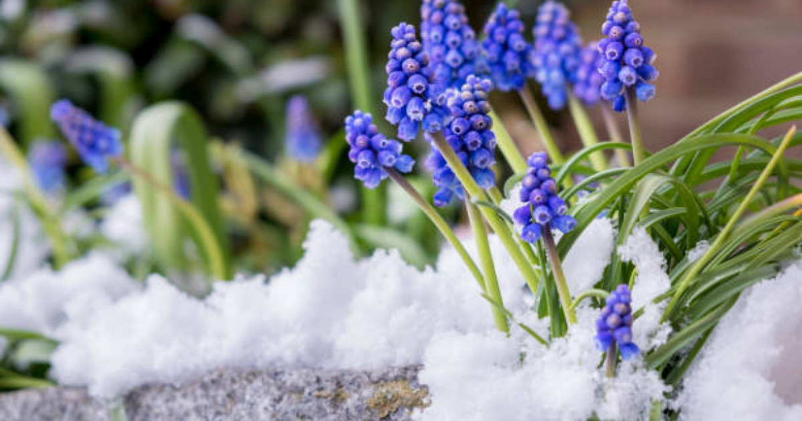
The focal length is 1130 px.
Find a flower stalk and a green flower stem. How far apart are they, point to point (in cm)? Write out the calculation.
Flower stalk: at (488, 266), depth ≈ 35.9 cm
Green flower stem: at (729, 225), depth ≈ 31.0 cm
Difference across the image ≈ 6.4 cm
Depth difference = 35.9 − 31.0 = 4.9 cm
Straight-line distance = √(difference across the image² + depth difference²) = √(6.4² + 4.9²) = 8.1 cm
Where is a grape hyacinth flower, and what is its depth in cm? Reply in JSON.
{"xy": [466, 142], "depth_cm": 34.2}
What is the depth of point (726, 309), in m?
0.332
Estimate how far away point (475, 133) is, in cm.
33.9
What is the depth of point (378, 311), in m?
0.395
